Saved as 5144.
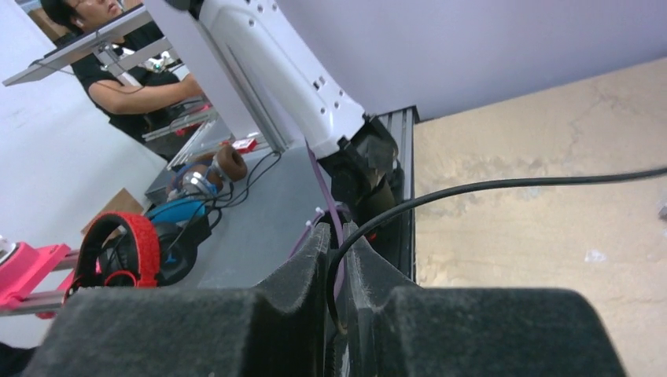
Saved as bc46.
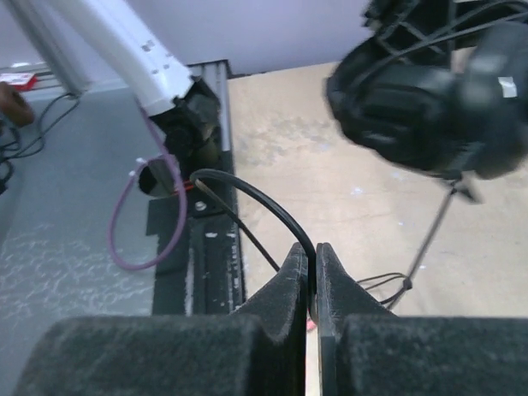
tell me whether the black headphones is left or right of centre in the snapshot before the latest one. left
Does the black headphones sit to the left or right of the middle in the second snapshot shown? right
